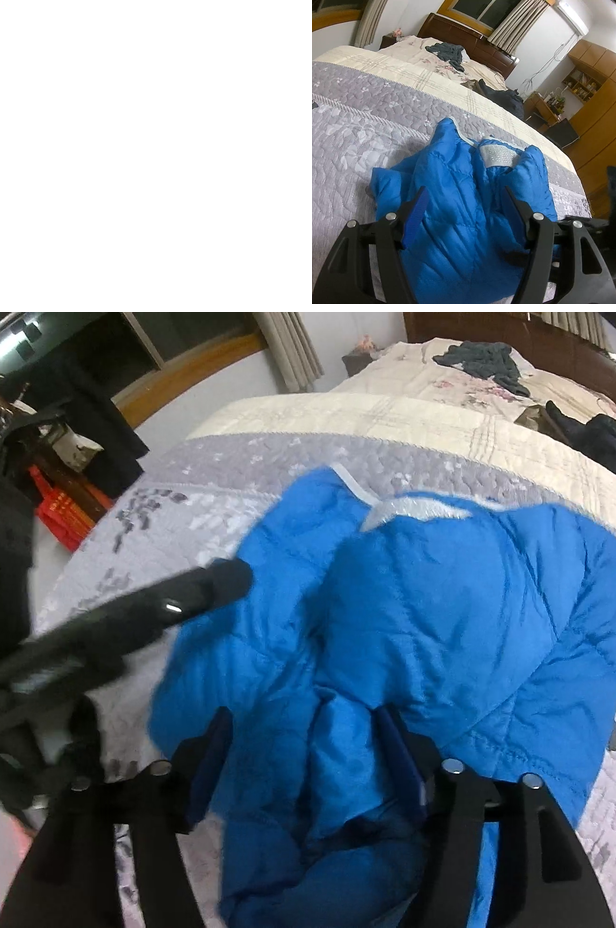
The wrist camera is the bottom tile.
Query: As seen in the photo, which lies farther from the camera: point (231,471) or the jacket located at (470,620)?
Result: point (231,471)
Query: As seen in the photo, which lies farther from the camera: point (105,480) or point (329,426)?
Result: point (105,480)
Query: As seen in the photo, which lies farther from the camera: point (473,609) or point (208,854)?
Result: point (208,854)
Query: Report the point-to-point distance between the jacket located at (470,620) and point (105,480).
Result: roughly 120.4 cm
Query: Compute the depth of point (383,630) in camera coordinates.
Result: roughly 12.5 cm
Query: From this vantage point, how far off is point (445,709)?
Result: roughly 11.2 cm
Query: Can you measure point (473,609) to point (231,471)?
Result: roughly 38.0 cm
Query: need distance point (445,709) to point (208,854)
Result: roughly 19.4 cm
